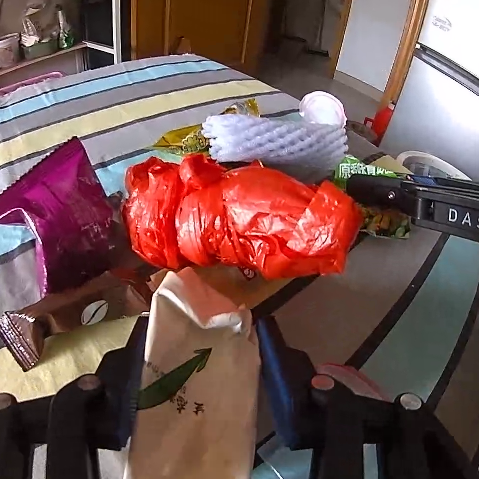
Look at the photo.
In comparison with the red bag at column 196, row 211, is the purple wrapper at column 58, row 198 positioned left or right in the photo?
left

Compared with the red bag at column 196, row 211, is the brown wrapper at column 115, row 294 on the right or the left in the picture?
left

With the gripper camera fixed, should the fridge at column 441, row 111 be shifted right or left to centre it horizontally?
left

Would you say the red bag at column 196, row 211 is wider than 0.02 m? True or false?
true

Relative to where the red bag at column 196, row 211 is, is the fridge at column 441, row 111 closer to the lens or farther from it?
farther

The fridge at column 441, row 111 stays put; to reach it, must the purple wrapper at column 58, row 198 move farther from the camera or closer to it?
farther

